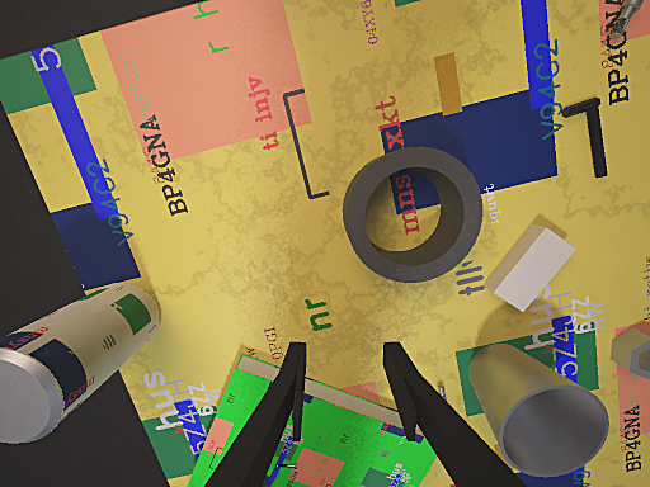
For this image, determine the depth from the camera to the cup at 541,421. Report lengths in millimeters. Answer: 281 mm
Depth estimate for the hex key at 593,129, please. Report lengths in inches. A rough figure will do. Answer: 10 in
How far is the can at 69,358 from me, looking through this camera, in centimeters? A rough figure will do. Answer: 20 cm
